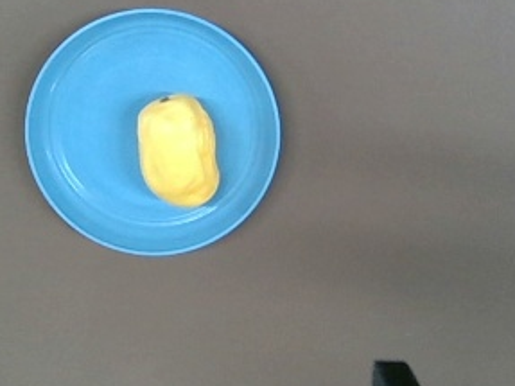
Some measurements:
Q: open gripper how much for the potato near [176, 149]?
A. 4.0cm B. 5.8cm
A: B
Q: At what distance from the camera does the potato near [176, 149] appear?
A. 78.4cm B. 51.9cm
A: B
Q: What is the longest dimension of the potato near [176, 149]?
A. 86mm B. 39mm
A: A
